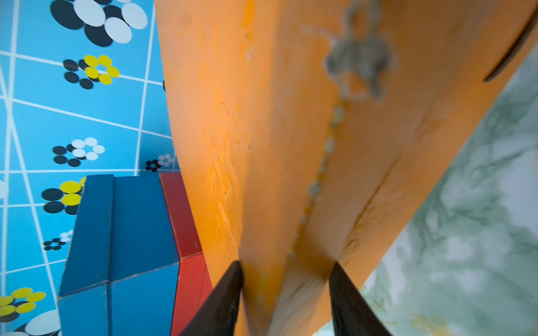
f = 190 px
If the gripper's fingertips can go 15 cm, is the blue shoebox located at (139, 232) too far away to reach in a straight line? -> yes
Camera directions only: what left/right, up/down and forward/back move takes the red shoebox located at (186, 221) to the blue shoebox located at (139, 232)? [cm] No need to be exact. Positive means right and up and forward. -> -5, -1, -4
